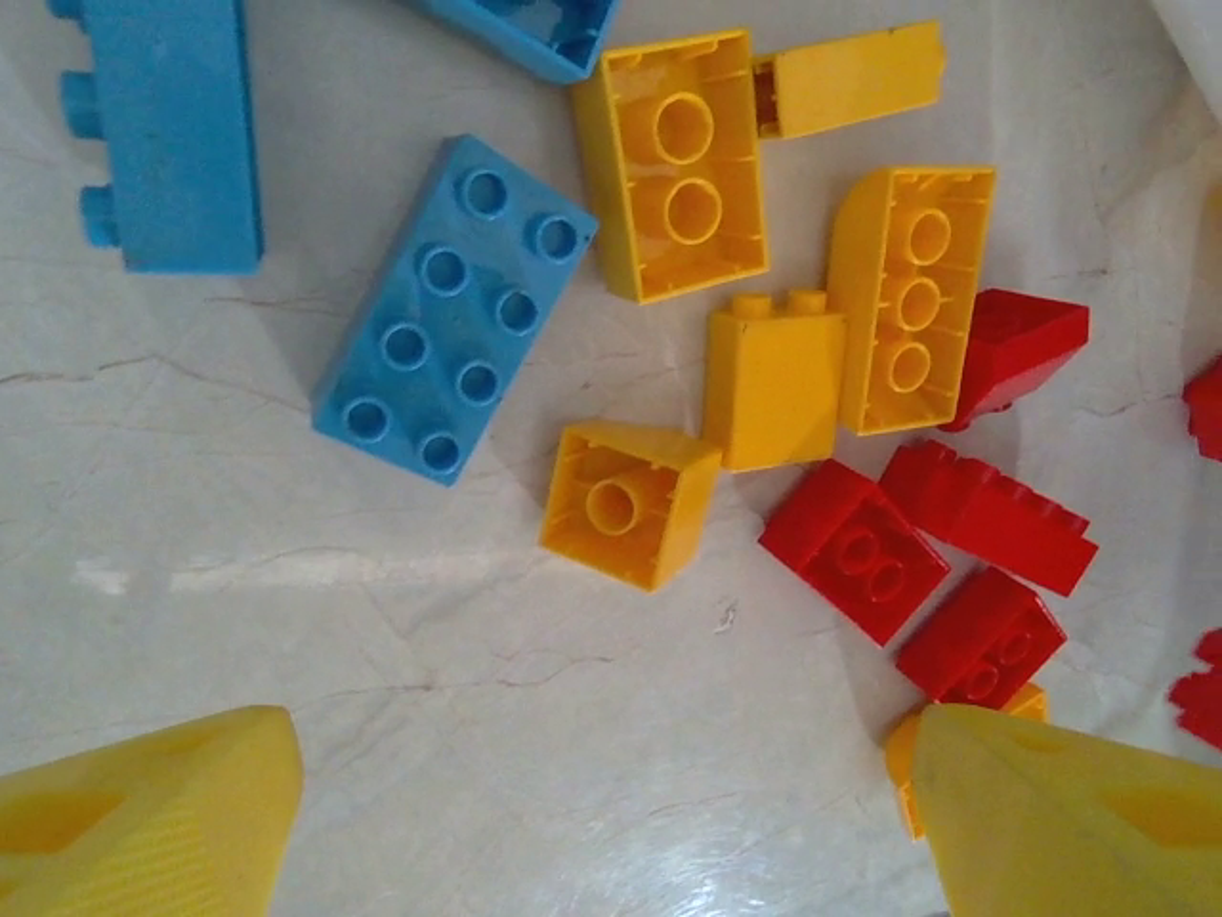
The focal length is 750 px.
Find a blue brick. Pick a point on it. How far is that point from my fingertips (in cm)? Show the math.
Where the fingertips would meet: at (606, 744), depth ≈ 9.3 cm
Blue brick: at (459, 306), depth ≈ 14.6 cm
Ahead = object depth − fingertip depth = 14.6 − 9.3 = 5.3 cm
Right of the fingertips ≈ -2.8 cm
Down from the fingertips ≈ -6.5 cm
Straight-line distance = √(ahead² + right² + down²) = √(5.3² + (-2.8)² + (-6.5)²) = 8.8 cm
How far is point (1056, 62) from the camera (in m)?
0.198
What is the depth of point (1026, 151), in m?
0.205
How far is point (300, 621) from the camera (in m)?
0.178
